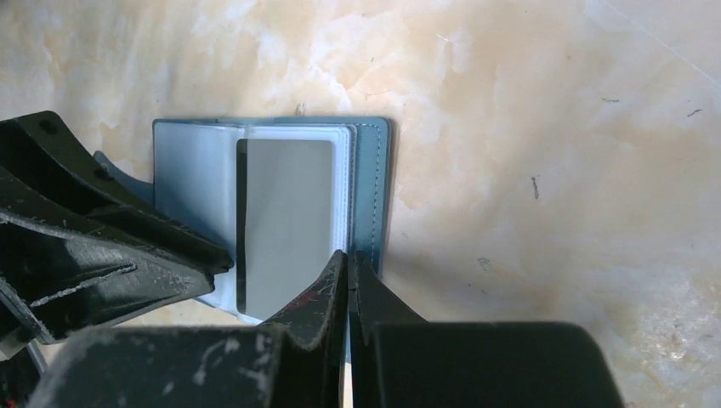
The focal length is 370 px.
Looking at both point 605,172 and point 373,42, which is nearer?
point 605,172

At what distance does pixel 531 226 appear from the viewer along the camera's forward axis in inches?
4.77

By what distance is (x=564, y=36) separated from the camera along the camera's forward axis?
11.3 cm

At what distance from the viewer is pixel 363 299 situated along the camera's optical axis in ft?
0.30

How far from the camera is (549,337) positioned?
33 mm

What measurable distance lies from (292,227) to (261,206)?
0.02 m

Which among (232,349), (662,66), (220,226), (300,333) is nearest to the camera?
(232,349)

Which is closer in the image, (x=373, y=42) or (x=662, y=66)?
(x=662, y=66)

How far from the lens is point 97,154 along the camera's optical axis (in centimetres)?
26.9

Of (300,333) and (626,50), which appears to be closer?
(300,333)

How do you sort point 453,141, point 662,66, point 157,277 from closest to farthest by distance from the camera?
1. point 662,66
2. point 453,141
3. point 157,277

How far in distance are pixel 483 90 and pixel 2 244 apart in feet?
0.68

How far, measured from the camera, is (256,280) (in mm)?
183

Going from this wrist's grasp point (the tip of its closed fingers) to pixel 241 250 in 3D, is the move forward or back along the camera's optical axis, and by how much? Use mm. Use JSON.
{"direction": "forward", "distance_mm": 38}

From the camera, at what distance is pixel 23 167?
0.568ft

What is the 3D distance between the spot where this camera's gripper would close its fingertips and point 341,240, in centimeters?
0.8

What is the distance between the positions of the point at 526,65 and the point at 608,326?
0.09 meters

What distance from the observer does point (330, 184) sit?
15.3 cm

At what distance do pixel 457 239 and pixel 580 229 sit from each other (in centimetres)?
3.9

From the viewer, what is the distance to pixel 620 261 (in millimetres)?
109

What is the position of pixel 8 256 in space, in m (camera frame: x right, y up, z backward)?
(-0.154, -0.022, -0.159)

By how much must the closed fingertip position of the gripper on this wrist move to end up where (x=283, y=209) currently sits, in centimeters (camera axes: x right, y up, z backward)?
(-3.1, 1.9, -2.0)

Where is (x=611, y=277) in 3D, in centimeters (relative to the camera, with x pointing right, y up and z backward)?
(7.6, -2.2, -11.0)

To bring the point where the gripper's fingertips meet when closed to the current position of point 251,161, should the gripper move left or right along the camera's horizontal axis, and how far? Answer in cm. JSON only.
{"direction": "left", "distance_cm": 4.9}

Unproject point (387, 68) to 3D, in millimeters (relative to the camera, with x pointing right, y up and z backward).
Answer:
(10, 55, -145)

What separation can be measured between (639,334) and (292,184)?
0.14 metres
